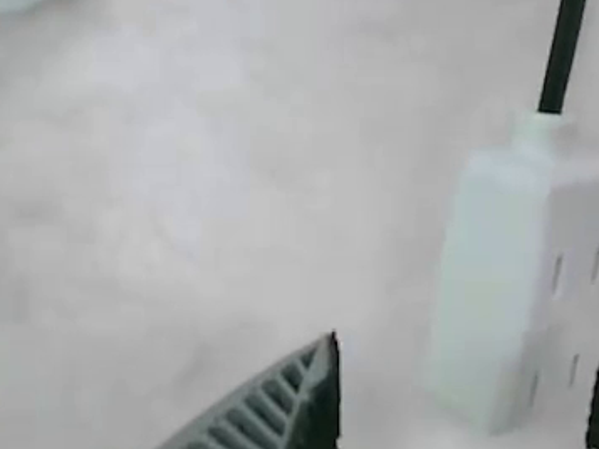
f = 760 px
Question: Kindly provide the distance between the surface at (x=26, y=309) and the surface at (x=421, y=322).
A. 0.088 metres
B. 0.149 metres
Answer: A

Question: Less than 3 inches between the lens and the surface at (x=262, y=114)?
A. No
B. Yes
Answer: A

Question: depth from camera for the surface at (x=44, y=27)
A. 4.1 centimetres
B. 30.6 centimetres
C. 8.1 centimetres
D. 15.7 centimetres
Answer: D

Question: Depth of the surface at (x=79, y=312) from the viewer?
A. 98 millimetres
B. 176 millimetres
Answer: B

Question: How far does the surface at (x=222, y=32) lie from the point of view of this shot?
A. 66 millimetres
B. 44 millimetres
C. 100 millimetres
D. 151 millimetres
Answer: D

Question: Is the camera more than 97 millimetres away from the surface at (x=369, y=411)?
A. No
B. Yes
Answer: B

